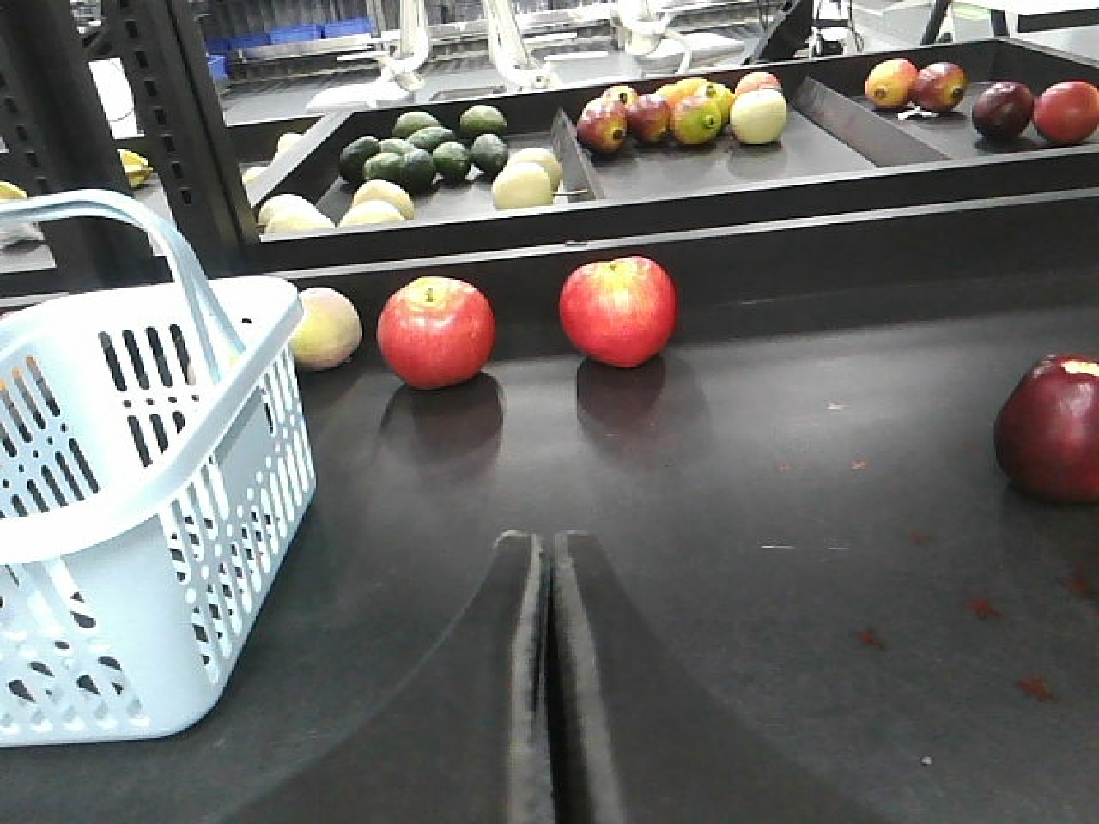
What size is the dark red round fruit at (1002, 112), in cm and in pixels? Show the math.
Actual span: about 7.6 cm
Endpoints: (1002, 81), (1002, 139)
Apparent span = 139 - 81 = 58 px
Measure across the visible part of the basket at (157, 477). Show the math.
Actual span: about 25.0 cm
Endpoints: (157, 217), (157, 735)
Apparent span = 735 - 217 = 518 px
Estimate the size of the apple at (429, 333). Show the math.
Actual span: about 9.7 cm
Endpoints: (376, 333), (493, 333)
Apparent span = 493 - 376 = 117 px
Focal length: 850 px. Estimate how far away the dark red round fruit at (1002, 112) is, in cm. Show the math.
Distance = focal length * actual span / apparent span = 850 * 7.6 / 58 = 111.4 cm
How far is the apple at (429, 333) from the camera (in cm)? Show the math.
Distance = focal length * actual span / apparent span = 850 * 9.7 / 117 = 70.5 cm
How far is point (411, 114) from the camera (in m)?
1.515
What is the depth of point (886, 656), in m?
0.422
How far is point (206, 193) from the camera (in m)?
0.817
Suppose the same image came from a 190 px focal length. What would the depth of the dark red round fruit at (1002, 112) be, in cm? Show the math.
Distance = focal length * actual span / apparent span = 190 * 7.6 / 58 = 24.9 cm
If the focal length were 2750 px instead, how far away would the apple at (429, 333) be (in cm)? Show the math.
Distance = focal length * actual span / apparent span = 2750 * 9.7 / 117 = 228.0 cm
